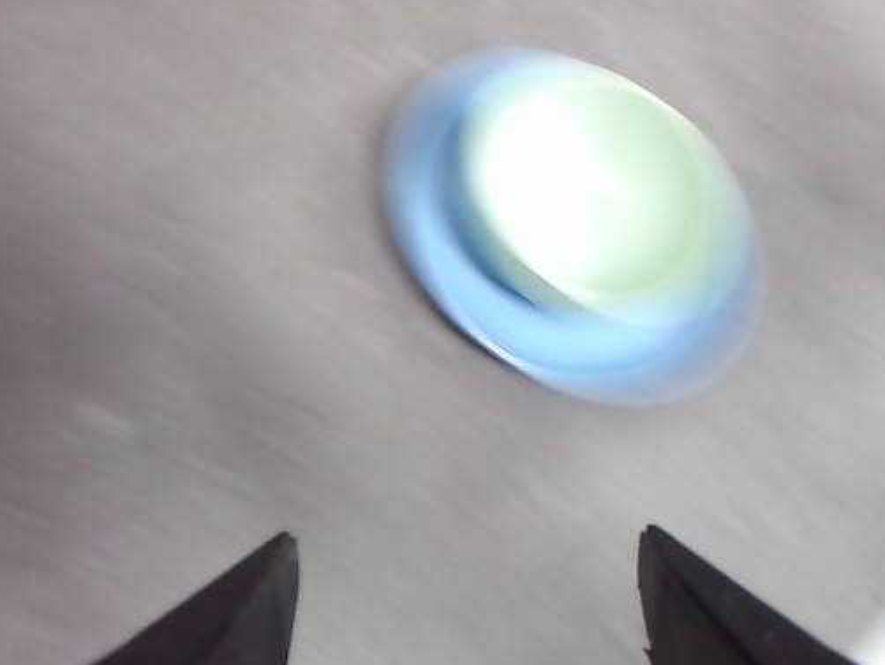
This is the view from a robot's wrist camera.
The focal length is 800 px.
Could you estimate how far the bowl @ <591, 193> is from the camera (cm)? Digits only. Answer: 45
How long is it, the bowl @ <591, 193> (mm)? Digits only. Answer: 231
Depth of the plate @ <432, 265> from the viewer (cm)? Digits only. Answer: 39
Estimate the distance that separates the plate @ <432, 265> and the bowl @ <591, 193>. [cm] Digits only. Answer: 12
